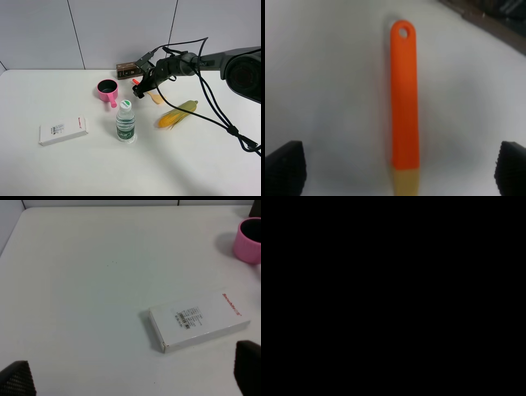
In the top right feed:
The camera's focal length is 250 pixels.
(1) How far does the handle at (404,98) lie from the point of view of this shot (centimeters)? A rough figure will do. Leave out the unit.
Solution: 13
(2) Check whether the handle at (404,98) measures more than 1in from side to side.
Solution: No.
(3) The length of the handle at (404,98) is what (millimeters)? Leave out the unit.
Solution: 81
